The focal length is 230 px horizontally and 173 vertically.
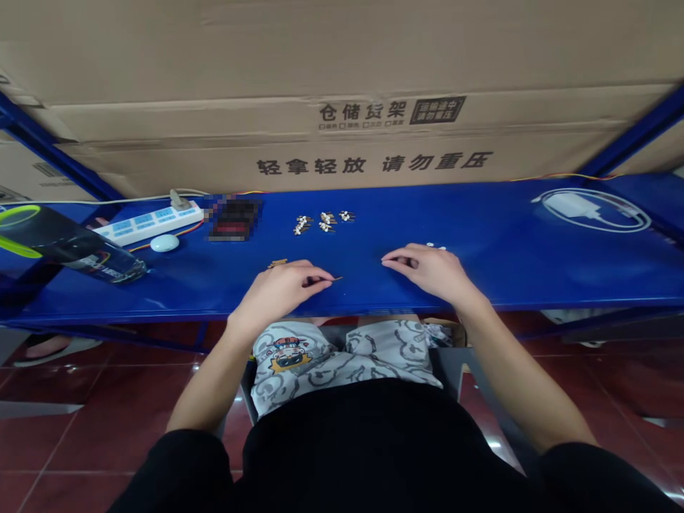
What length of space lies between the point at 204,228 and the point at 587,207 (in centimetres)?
75.9

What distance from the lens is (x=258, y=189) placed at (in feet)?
1.72

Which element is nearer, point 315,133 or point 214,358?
point 214,358

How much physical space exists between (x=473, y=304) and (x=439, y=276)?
0.199 feet

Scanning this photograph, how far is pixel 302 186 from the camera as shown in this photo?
1.742 feet

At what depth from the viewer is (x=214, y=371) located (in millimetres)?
261

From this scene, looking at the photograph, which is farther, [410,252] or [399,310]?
[399,310]

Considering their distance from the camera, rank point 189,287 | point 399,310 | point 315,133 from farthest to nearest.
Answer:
point 399,310
point 189,287
point 315,133

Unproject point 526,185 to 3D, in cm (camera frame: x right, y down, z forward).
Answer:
(42.5, -22.0, 57.0)

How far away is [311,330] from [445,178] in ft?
1.93

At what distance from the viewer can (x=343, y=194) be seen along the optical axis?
0.55 meters

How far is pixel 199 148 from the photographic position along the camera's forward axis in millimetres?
416

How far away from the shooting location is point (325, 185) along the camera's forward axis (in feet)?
1.76

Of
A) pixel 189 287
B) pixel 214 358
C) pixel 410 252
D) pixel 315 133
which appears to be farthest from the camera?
pixel 189 287

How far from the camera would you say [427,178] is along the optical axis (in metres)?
0.55

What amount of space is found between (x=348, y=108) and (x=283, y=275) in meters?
0.37

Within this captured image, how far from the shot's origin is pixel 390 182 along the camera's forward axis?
0.55 meters

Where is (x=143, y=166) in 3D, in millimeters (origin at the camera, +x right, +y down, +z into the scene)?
(-416, -250, 438)

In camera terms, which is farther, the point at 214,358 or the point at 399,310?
the point at 399,310

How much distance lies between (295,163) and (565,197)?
0.55 m

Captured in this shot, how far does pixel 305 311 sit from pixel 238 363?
0.28 metres

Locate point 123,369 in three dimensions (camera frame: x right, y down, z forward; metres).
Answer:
(-0.984, 0.671, 0.925)

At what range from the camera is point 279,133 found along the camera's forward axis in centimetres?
39.8
